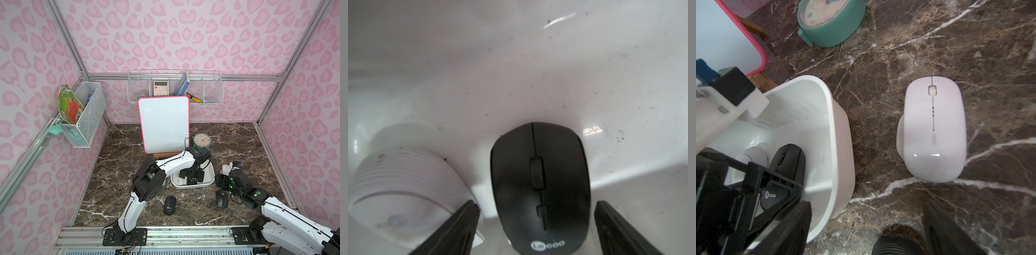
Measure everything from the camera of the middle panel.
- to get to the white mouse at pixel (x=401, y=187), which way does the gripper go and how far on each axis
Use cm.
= 7.1 left / 2.7 up / 0.9 back
